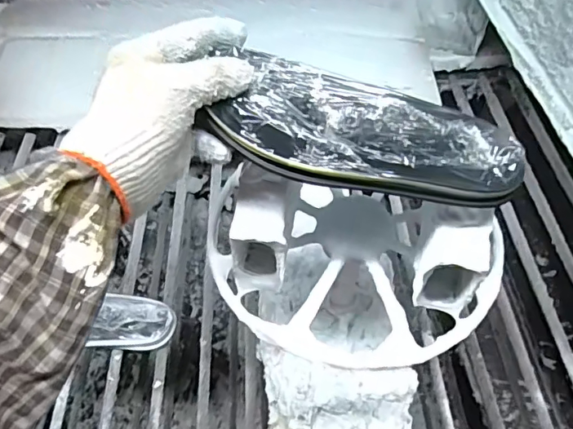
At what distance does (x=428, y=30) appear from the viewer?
1148 mm

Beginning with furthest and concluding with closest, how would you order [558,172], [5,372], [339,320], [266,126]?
1. [558,172]
2. [339,320]
3. [266,126]
4. [5,372]

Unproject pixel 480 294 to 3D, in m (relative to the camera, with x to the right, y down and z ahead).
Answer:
(0.177, 0.073, 0.459)

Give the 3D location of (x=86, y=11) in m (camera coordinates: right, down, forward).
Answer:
(-0.491, -0.499, 1.241)

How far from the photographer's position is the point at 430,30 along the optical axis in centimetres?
114.8

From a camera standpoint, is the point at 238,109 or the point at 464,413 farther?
the point at 464,413

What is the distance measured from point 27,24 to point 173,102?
42.86 inches

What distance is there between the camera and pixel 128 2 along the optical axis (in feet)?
4.160

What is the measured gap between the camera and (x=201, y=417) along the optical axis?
0.685 m

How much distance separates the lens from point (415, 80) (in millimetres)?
1051

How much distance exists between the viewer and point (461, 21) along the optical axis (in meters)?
1.178

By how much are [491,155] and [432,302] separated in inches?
5.49

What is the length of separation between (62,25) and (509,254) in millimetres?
1182

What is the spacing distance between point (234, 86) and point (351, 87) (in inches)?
3.56

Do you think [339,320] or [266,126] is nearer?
[266,126]

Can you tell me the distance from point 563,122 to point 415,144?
528mm

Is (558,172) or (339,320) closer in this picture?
(339,320)

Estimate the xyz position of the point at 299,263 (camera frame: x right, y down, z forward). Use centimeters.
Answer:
(1.8, 6.6, 67.6)

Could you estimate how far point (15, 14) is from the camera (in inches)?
47.40

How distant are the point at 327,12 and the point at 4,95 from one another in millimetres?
767

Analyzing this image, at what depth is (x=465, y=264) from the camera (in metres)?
0.384

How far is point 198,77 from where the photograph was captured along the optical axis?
331mm

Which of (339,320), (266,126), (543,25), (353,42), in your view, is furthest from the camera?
(353,42)
